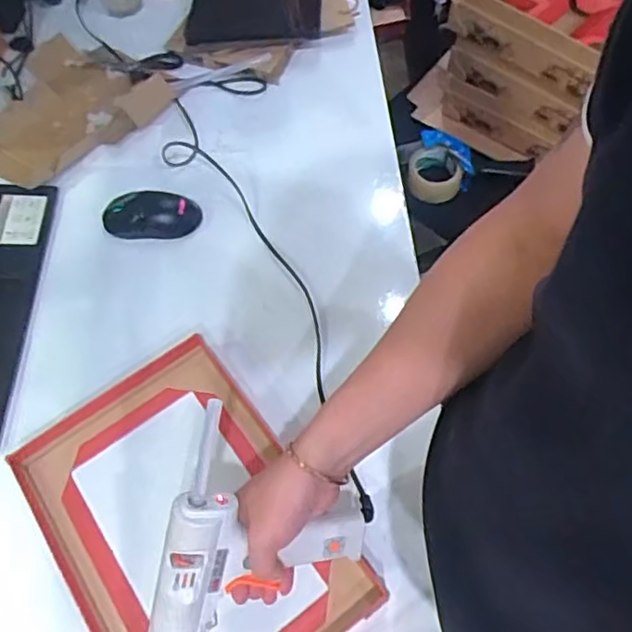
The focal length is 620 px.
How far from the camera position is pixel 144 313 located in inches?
27.86

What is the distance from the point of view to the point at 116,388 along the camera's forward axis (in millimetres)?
655

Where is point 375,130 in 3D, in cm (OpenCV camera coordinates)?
(8.6, -26.6, 88.1)

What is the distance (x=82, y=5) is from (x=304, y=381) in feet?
2.379

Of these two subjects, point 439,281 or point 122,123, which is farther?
point 122,123

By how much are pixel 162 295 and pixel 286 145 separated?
27.6cm

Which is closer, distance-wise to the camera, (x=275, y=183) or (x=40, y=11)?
(x=275, y=183)

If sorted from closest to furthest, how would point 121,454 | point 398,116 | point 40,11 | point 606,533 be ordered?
point 606,533
point 121,454
point 40,11
point 398,116

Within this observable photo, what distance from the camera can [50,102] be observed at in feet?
2.847

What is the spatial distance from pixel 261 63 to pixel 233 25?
0.440ft

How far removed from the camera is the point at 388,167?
84.1 centimetres

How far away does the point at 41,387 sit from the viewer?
0.657 m

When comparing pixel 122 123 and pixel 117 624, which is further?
pixel 122 123

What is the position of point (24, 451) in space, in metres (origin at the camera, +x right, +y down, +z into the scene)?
(-0.294, 0.137, 0.621)

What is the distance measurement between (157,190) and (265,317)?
21.5 cm

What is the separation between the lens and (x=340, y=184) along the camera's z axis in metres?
0.809

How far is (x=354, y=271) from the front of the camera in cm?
74.4

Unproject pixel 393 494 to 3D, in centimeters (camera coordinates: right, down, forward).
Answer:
(7.6, 17.5, 60.2)

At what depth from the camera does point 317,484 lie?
1.512 ft

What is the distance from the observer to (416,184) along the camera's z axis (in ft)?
3.679

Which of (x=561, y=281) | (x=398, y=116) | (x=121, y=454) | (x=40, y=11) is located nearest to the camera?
(x=561, y=281)

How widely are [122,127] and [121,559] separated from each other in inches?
22.17

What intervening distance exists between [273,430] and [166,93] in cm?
52.0
